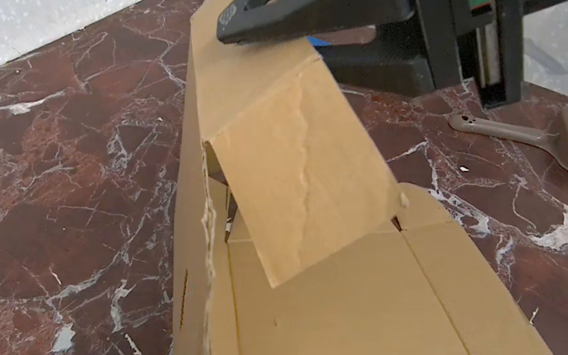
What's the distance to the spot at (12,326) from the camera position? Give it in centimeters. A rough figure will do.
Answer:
Its depth is about 30 cm.
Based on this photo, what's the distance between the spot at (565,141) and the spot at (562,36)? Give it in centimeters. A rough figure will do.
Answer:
Straight line: 19 cm.
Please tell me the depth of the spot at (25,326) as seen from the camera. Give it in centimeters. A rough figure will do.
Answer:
Approximately 30 cm.
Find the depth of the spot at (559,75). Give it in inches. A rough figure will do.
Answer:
Close to 25 in.
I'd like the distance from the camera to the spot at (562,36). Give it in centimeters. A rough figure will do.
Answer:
It's 60 cm away.
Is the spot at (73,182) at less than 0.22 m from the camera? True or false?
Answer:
false
